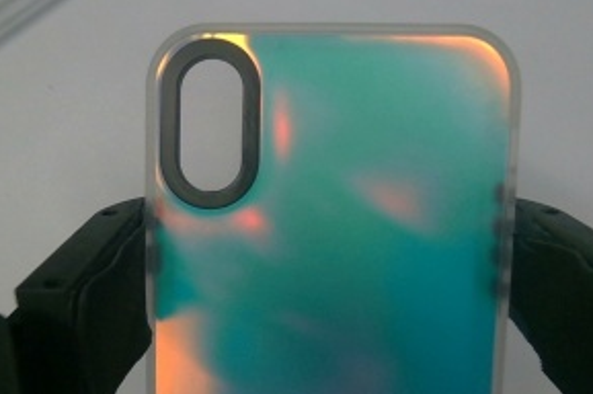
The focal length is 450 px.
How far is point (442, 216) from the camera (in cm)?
7.8
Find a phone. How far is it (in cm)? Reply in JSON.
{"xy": [329, 263], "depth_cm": 8.0}
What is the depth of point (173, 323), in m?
0.083
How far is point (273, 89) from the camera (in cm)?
7.7
